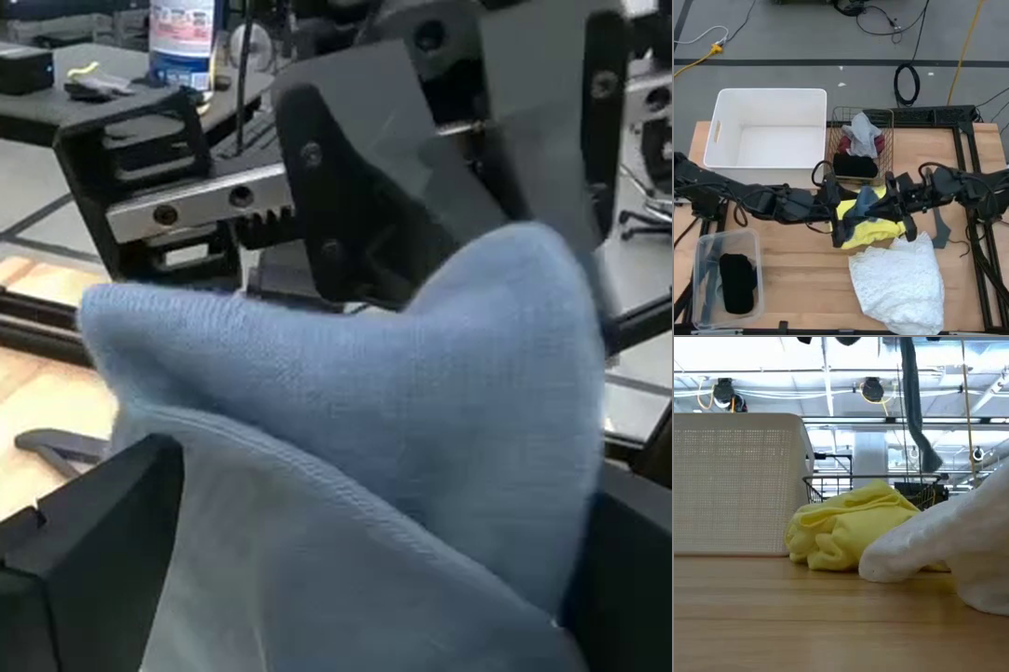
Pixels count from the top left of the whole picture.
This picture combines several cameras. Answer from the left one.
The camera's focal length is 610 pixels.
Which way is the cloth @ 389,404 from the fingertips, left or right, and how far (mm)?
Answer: 5 mm to the right
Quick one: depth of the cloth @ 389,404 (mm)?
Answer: 82 mm
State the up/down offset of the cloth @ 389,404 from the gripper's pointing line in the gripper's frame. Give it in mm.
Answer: 20 mm up
